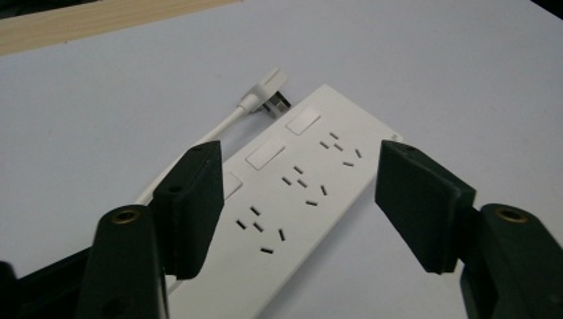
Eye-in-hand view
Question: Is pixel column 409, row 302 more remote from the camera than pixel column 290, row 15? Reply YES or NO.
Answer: NO.

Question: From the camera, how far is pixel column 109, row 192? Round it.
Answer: 21 centimetres.

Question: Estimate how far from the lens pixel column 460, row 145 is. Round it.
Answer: 26 centimetres.

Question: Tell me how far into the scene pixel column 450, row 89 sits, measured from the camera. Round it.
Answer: 30 centimetres.

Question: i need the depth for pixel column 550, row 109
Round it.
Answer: 29 centimetres.

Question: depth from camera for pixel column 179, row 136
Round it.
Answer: 24 centimetres.

